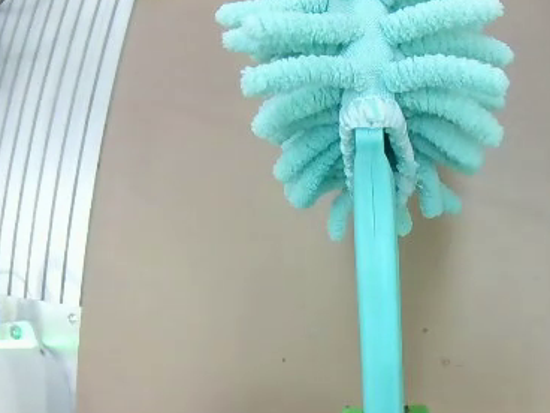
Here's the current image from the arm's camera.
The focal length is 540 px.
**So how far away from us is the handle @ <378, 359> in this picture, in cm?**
The depth is 11.4 centimetres.

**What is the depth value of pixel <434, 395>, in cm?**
About 33.3 centimetres from the camera.

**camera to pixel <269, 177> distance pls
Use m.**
Close to 0.410 metres.

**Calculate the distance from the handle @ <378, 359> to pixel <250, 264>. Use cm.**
It's about 29.2 centimetres.

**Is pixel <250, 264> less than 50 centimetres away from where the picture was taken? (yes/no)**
yes

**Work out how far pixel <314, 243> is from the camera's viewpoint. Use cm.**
I'd estimate 38.6 centimetres.

